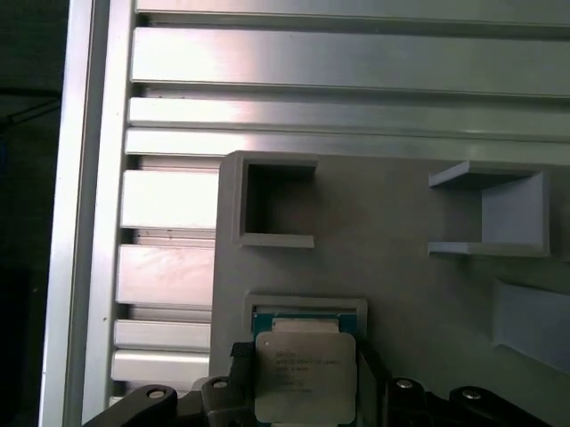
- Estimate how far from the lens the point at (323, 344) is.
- 14.8 centimetres
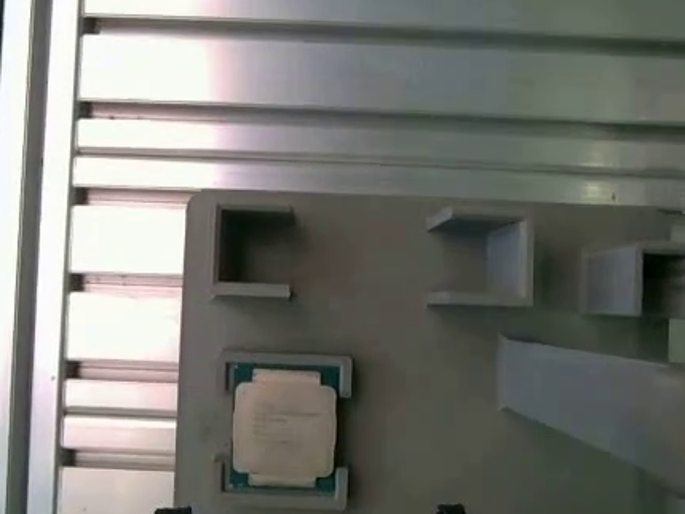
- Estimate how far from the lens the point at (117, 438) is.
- 27.5 centimetres
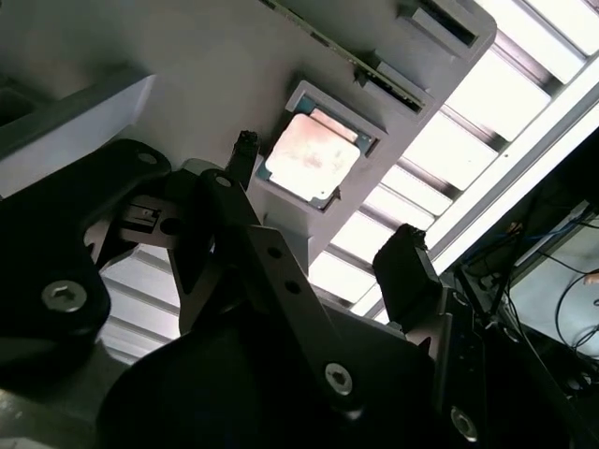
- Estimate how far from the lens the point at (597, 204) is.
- 87.4 centimetres
